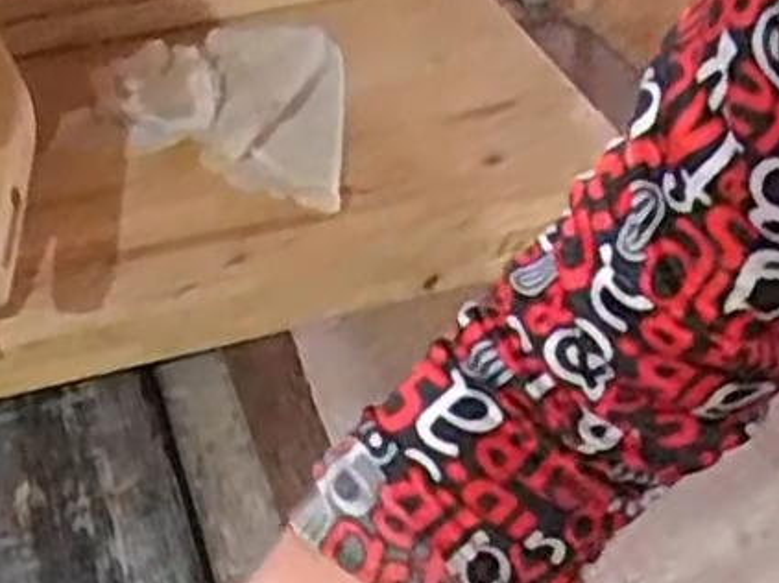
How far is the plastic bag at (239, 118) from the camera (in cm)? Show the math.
Edges: (100, 104), (345, 104)
True span ≈ 18.0 cm
Apparent span = 345 - 100 = 245 px
Focal length ≈ 1260 px
Depth = focal length × true span / apparent span = 1260 × 18.0 / 245 = 92.6 cm
